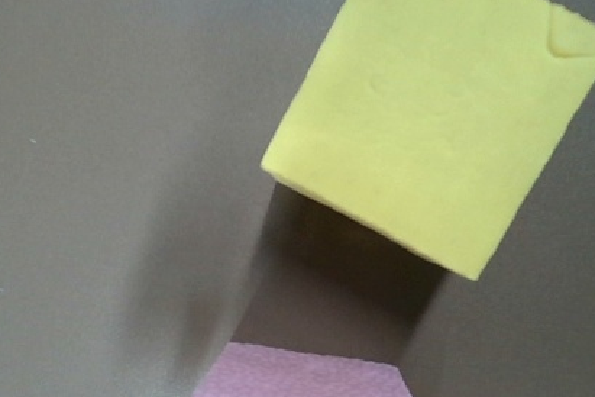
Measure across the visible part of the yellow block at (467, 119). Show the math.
True span ≈ 5.8 cm
Opposite edges: (324, 42), (545, 161)
Apparent span = √((545 - 324)² + (161 - 42)²) = 251 px
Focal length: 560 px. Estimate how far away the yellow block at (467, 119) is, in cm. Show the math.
Distance = focal length · true span / apparent span = 560 · 5.8 / 251 = 12.9 cm
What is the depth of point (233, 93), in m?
0.189
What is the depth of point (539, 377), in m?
0.197
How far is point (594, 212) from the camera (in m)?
0.189
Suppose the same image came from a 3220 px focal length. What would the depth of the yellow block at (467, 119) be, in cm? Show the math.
Distance = focal length · true span / apparent span = 3220 · 5.8 / 251 = 74.4 cm
